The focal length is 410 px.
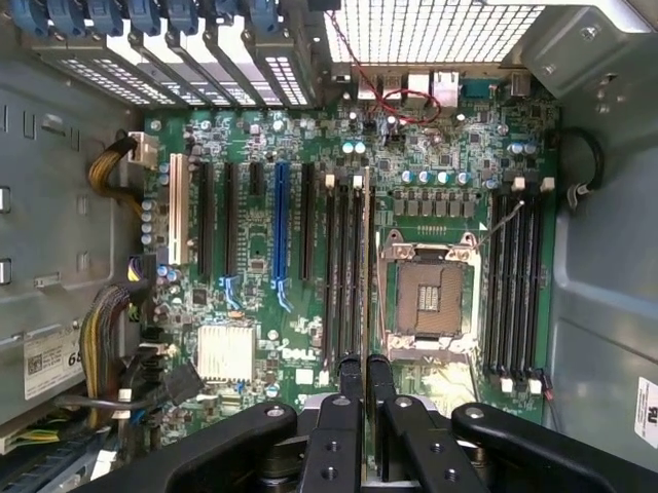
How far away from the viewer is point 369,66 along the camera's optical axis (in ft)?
0.90

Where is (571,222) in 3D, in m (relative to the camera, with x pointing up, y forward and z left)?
(0.021, 0.288, -0.174)

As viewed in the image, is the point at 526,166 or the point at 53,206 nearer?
the point at 53,206

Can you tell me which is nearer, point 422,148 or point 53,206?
point 53,206

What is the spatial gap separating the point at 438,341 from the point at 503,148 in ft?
0.51

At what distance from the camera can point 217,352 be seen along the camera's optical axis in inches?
12.50

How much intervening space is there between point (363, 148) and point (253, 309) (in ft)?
0.50

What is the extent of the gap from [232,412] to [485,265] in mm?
234

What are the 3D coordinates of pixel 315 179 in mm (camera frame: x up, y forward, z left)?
(56, 314, 10)

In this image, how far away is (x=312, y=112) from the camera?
1.029 ft

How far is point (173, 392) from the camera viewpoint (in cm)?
27.3

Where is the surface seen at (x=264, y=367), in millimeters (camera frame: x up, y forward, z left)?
(-94, 327, 51)

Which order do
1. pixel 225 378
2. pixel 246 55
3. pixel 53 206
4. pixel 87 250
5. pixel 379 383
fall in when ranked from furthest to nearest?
1. pixel 225 378
2. pixel 87 250
3. pixel 53 206
4. pixel 246 55
5. pixel 379 383

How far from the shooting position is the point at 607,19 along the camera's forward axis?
6.67 inches

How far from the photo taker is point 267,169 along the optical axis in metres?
0.32

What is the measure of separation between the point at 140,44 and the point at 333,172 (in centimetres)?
15.2

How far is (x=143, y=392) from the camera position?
12.42 inches

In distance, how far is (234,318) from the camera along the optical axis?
1.072 ft

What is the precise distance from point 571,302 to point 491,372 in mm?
74

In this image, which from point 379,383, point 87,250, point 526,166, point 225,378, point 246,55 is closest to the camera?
point 379,383

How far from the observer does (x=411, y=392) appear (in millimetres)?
314

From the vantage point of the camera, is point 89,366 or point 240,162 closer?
point 89,366

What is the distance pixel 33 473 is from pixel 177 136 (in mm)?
258
